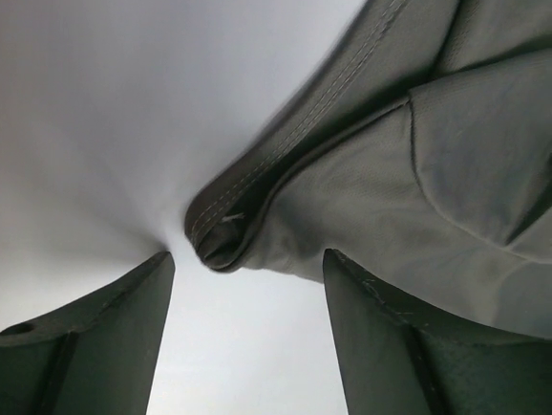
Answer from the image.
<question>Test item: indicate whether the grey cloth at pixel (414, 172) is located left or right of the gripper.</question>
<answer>Right.</answer>
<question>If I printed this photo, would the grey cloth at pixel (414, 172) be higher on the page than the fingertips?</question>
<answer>Yes.</answer>
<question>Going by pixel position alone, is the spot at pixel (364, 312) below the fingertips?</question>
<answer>Yes.</answer>
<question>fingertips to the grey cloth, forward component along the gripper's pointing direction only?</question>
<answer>3.6cm.</answer>
